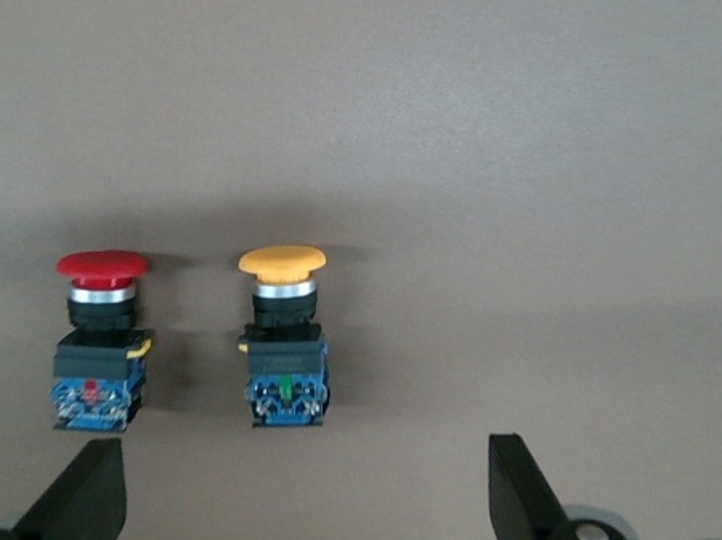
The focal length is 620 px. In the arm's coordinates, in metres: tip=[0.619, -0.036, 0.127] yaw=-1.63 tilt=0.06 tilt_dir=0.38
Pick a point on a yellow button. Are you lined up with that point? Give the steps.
Yellow button: pixel (284, 340)
Where the gripper would land: (327, 336)
Error right in the picture ≈ -0.018 m
Error up in the picture ≈ 0.001 m
Picture right, in the arm's axes = (cos(yaw), sin(yaw)) = (cos(-1.63), sin(-1.63)) = (-0.059, -0.998)
Picture up, in the arm's axes = (-sin(yaw), cos(yaw)) = (0.998, -0.059)
Move = error right · picture right + error up · picture up = -0.018 · (-0.059, -0.998) + 0.001 · (0.998, -0.059) = (0.002, 0.018) m
New position = tip + move = (0.619, -0.036) + (0.002, 0.018) = (0.621, -0.018) m
Distance to move = √(0.002² + 0.018²) = 0.018 m
Lined up (within 0.02 m)? 0.018 < 0.02, so yes
